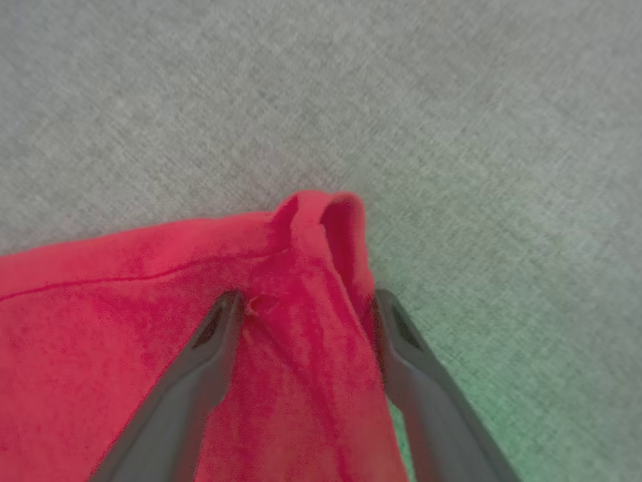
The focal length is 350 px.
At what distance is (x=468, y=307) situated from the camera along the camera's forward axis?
97 millimetres

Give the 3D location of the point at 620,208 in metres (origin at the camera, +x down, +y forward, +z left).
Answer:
(-0.009, 0.104, -0.086)

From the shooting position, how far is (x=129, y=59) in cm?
9.2

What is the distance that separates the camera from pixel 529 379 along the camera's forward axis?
0.324 ft

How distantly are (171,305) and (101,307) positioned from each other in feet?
0.07

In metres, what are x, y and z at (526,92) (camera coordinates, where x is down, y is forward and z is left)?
(-0.043, 0.102, -0.059)

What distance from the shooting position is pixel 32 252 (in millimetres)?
89

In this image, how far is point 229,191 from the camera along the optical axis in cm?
9.3

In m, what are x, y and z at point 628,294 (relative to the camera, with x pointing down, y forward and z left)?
(0.015, 0.103, -0.088)

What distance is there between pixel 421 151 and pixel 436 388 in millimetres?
61

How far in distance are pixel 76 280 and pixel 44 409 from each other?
0.122ft

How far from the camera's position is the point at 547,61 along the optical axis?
103mm

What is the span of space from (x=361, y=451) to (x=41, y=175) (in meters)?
0.12

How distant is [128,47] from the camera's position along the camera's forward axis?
3.61 inches

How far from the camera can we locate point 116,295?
9.1 centimetres

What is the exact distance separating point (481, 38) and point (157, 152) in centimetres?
9.7

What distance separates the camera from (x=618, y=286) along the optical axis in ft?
0.34

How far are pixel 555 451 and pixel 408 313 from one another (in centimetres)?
5.8
